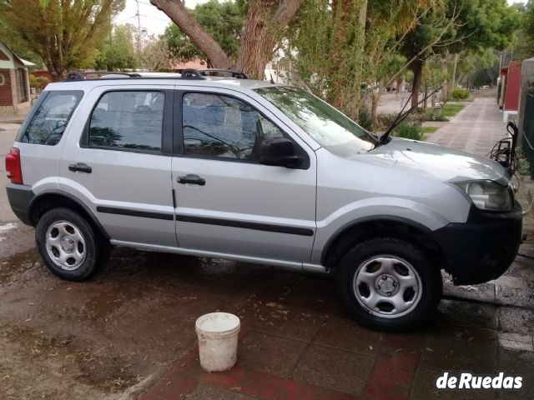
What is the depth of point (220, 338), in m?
3.46
